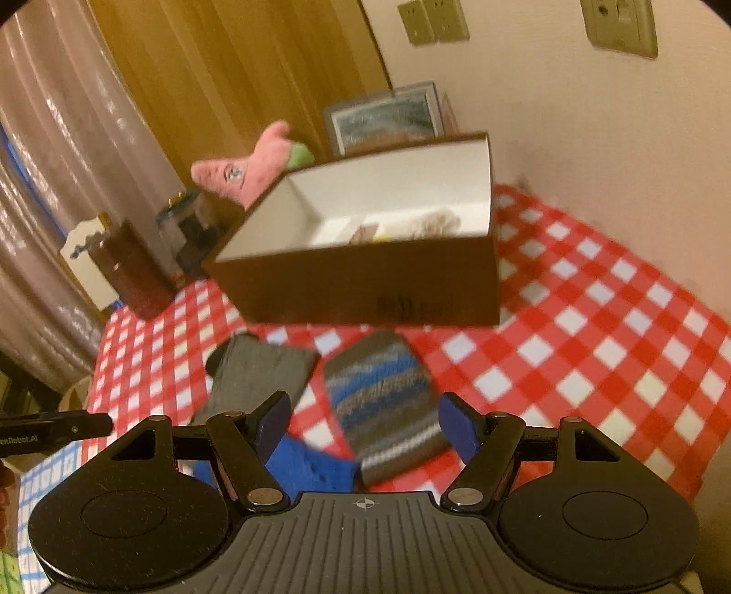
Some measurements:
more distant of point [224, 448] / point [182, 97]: point [182, 97]
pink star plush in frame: yes
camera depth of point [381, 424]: 278 mm
